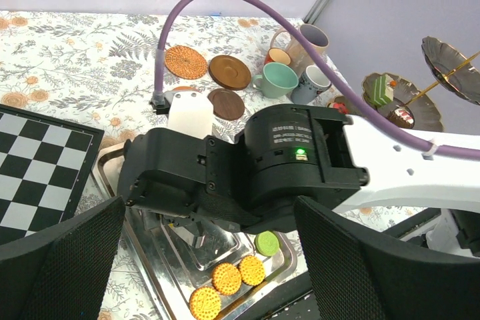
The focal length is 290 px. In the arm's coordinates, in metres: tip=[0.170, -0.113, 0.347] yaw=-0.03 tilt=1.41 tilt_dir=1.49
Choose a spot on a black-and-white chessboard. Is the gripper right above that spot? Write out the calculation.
Black-and-white chessboard: at (14, 156)
Going straight down, the gripper lands at: (142, 284)
Gap right in the picture: about -0.220 m
Gap up in the picture: about 0.170 m
Picture right, in the arm's axes = (cos(yaw), sin(yaw)) = (cos(-0.03), sin(-0.03)) = (1.000, -0.030)
Picture up, in the arm's axes = (-sin(yaw), cos(yaw)) = (0.030, 1.000)
Move = gap right * picture right + gap up * picture up = -0.220 * (1.000, -0.030) + 0.170 * (0.030, 1.000) = (-0.215, 0.177) m
Goal = tip + move = (0.170, -0.113) + (-0.215, 0.177) = (-0.045, 0.064) m
Distance to move = sqrt((-0.215)^2 + 0.177^2) = 0.278 m
Lined up (within 0.02 m)? 0.278 >= 0.02, so no
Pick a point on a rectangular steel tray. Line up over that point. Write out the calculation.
Rectangular steel tray: at (177, 266)
Going straight down, the gripper lands at: (142, 284)
Gap right in the picture: about 0.050 m
Gap up in the picture: about 0.030 m
Picture right, in the arm's axes = (cos(yaw), sin(yaw)) = (cos(-0.03), sin(-0.03)) = (1.000, -0.030)
Picture up, in the arm's axes = (-sin(yaw), cos(yaw)) = (0.030, 1.000)
Move = gap right * picture right + gap up * picture up = 0.050 * (1.000, -0.030) + 0.030 * (0.030, 1.000) = (0.051, 0.028) m
Goal = tip + move = (0.170, -0.113) + (0.051, 0.028) = (0.221, -0.085) m
Distance to move = sqrt(0.051^2 + 0.028^2) = 0.058 m
Already lined up (within 0.02 m)? 0.058 >= 0.02, so no
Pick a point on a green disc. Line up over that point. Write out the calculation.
Green disc: at (267, 243)
Going straight down, the gripper lands at: (142, 284)
Gap right in the picture: about 0.210 m
Gap up in the picture: about 0.078 m
Picture right, in the arm's axes = (cos(yaw), sin(yaw)) = (cos(-0.03), sin(-0.03)) = (1.000, -0.030)
Picture up, in the arm's axes = (-sin(yaw), cos(yaw)) = (0.030, 1.000)
Move = gap right * picture right + gap up * picture up = 0.210 * (1.000, -0.030) + 0.078 * (0.030, 1.000) = (0.212, 0.072) m
Goal = tip + move = (0.170, -0.113) + (0.212, 0.072) = (0.382, -0.041) m
Distance to move = sqrt(0.212^2 + 0.072^2) = 0.224 m
Already lined up (within 0.02 m)? 0.224 >= 0.02, so no
